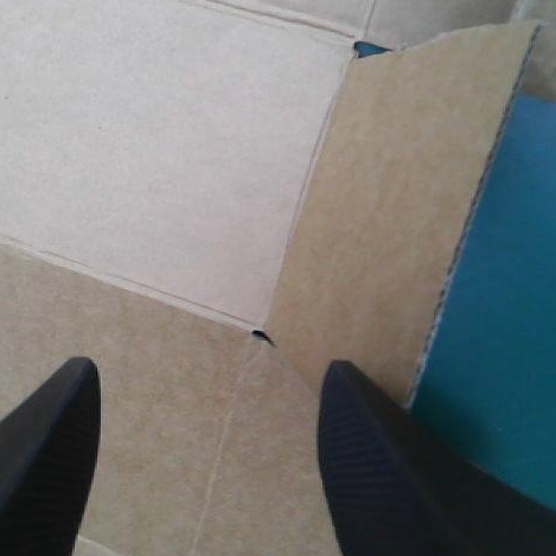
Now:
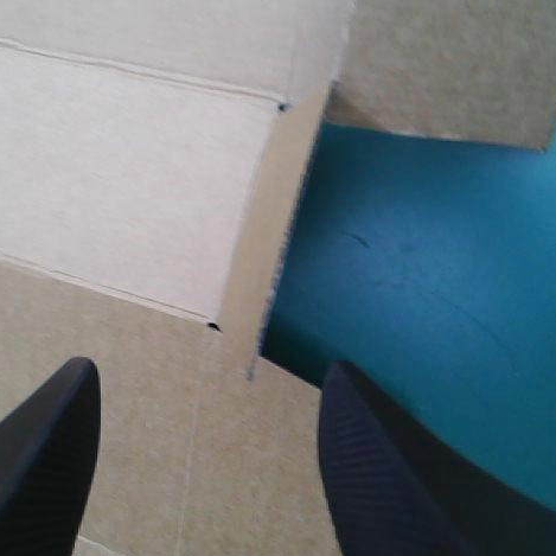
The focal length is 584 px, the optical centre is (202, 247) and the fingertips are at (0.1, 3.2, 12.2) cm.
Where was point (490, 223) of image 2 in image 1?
out of view
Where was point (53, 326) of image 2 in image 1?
[46, 317]
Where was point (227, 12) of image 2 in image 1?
out of view
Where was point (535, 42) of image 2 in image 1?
out of view
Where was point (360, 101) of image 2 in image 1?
[544, 55]
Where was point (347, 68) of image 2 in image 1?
[538, 1]
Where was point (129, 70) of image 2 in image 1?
out of view
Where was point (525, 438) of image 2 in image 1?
out of view
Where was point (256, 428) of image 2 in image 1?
[302, 449]
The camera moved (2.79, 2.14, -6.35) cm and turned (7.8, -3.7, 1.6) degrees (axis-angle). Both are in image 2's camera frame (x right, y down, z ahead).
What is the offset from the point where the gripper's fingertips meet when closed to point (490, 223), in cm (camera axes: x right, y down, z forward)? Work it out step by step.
Match in image 1: out of view, so can't triangulate
Depth by eye ≈ 23.0 cm
Right of the camera = (x − centre x) × depth ÷ focal length = (490 − 202) × 23.0 ÷ 584 = 11.3 cm
Down from the camera = (y − centre y) × depth ÷ focal length = (223 − 247) × 23.0 ÷ 584 = -0.9 cm
Offset = (right, down, depth) − fingertips = (11.3, -0.9, 23.0) − (0.1, 3.2, 12.2) = (11.2, -4.1, 10.8) cm
Would the fingertips close on that exact spot? no
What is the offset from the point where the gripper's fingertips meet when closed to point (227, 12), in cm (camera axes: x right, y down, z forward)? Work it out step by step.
Match in image 1: out of view, so can't triangulate
Depth by eye ≈ 24.8 cm
Right of the camera = (x − centre x) × depth ÷ focal length = (227 − 202) × 24.8 ÷ 584 = 1.1 cm
Down from the camera = (y − centre y) × depth ÷ focal length = (12 − 247) × 24.8 ÷ 584 = -10.0 cm
Offset = (right, down, depth) − fingertips = (1.1, -10.0, 24.8) − (0.1, 3.2, 12.2) = (1.0, -13.2, 12.6) cm
Would the fingertips close on that exact spot? no
